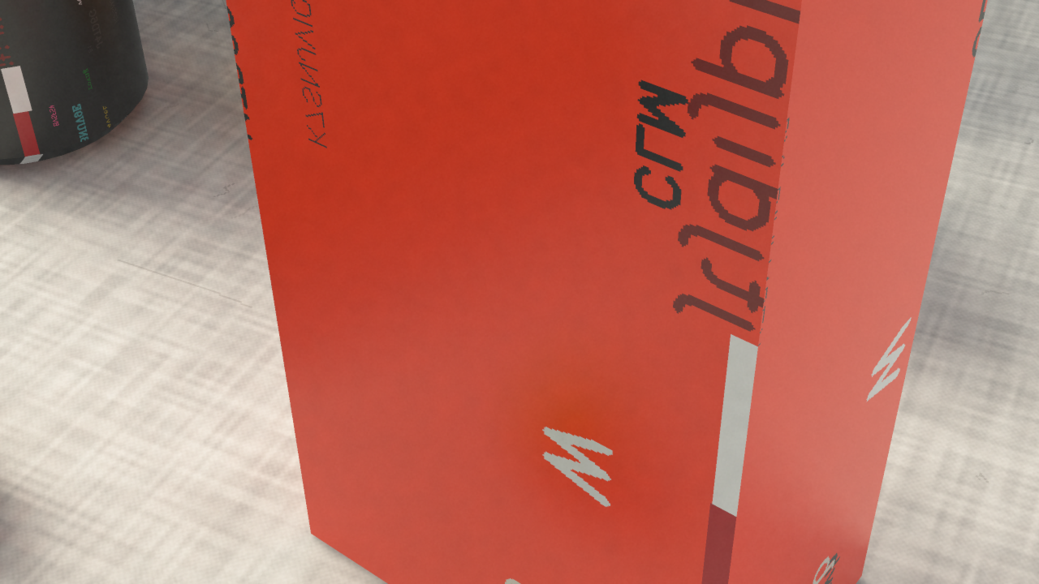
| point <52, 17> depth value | 39.8 centimeters |
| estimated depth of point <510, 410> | 23.6 centimeters |
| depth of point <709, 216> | 18.4 centimeters |
